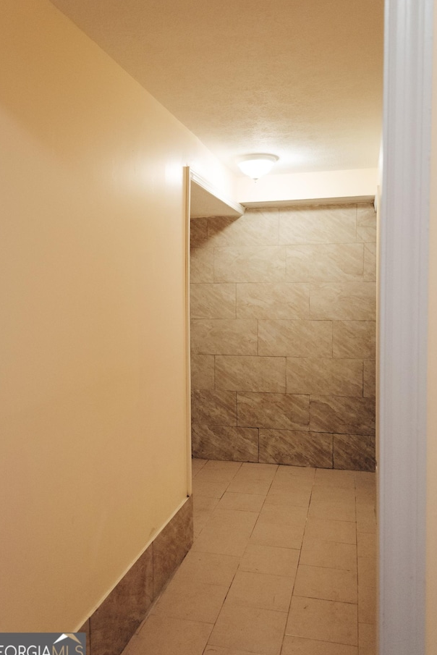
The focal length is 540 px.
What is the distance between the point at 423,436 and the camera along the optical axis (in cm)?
85

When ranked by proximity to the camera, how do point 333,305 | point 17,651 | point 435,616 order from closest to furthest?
point 435,616
point 17,651
point 333,305

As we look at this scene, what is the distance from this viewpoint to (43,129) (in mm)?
1848

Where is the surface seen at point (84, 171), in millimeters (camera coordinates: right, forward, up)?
(-533, 2123, 618)

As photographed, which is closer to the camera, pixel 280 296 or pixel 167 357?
pixel 167 357

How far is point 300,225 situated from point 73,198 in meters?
3.25

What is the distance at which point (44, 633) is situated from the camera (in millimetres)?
1856

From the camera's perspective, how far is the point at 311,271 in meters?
4.96

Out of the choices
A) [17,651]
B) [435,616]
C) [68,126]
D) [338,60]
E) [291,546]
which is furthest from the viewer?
[291,546]

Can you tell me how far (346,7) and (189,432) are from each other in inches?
95.9

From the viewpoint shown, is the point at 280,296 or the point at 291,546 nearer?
the point at 291,546

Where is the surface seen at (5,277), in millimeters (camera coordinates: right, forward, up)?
(-660, 1659, 155)

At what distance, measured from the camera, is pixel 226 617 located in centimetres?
269

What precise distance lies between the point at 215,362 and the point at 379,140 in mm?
2493

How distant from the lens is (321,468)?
5.02 metres

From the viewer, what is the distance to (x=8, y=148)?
1659mm

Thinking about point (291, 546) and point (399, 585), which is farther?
point (291, 546)

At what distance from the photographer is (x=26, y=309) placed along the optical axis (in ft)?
5.79

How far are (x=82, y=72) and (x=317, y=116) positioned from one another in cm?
154

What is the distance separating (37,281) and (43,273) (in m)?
0.05

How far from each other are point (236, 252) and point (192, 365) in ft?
3.90

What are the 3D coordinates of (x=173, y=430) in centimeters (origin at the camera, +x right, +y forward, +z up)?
(-27, 319, -61)

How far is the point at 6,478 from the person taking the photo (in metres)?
1.67
